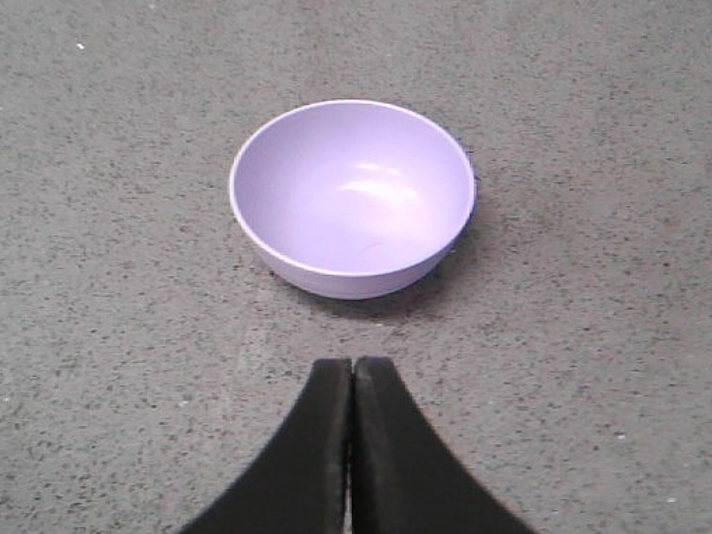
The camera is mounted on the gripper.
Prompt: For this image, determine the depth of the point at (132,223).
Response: About 0.427 metres.

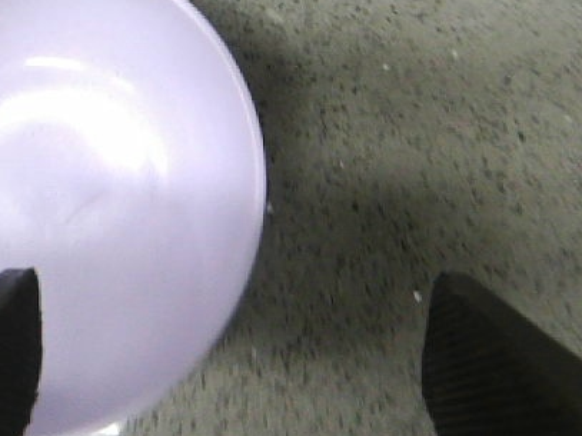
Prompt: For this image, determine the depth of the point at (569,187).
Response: About 0.264 metres.

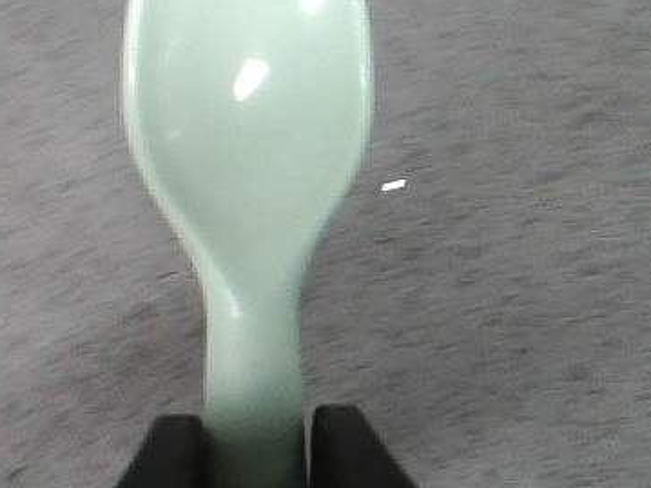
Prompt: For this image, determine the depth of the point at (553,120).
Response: About 0.357 metres.

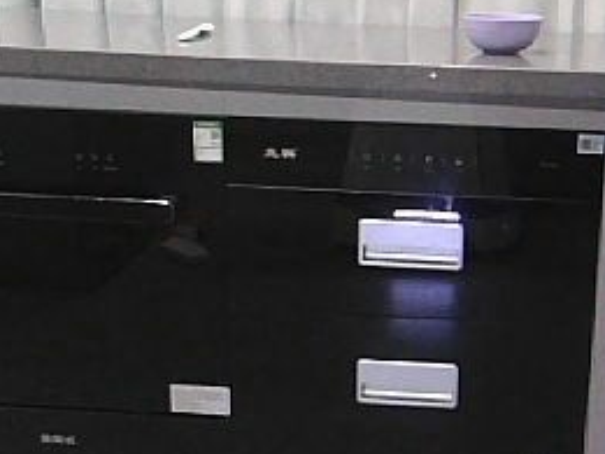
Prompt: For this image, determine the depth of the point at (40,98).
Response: About 1.818 metres.

